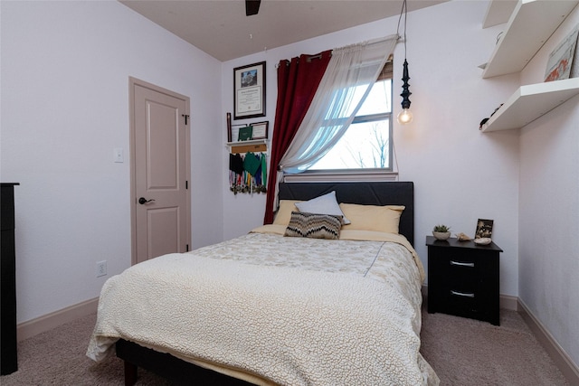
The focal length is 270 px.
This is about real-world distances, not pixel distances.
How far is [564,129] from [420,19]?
1.74 meters

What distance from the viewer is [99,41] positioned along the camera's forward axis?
2.37 m

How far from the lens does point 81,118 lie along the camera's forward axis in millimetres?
2260

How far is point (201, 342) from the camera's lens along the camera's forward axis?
1078 millimetres

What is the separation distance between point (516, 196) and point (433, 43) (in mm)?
1589

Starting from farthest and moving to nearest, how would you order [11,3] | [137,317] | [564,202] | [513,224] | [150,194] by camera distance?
[150,194]
[513,224]
[11,3]
[564,202]
[137,317]

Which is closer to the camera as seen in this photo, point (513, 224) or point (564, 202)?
point (564, 202)

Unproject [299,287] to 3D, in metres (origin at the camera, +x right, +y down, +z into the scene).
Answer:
(0.04, 0.37, 1.06)

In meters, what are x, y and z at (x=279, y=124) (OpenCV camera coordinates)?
(-0.12, -0.81, 3.19)

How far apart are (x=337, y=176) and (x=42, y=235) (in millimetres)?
2612

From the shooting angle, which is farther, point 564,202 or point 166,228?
point 166,228

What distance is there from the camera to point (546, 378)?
147 cm

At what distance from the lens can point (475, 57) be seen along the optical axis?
2449mm

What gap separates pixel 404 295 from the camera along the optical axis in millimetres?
1276

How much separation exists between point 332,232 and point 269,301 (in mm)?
1288

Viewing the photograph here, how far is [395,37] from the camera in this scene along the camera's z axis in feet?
8.82

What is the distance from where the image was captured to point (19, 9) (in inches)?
75.0

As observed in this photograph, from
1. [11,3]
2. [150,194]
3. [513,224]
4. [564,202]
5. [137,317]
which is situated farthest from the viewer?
[150,194]

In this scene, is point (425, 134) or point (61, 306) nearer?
point (61, 306)

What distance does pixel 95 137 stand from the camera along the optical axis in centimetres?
235

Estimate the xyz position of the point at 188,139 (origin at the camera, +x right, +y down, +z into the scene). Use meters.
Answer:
(-1.20, -0.64, 3.23)

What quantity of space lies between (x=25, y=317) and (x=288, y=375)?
216cm

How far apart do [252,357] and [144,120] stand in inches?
102
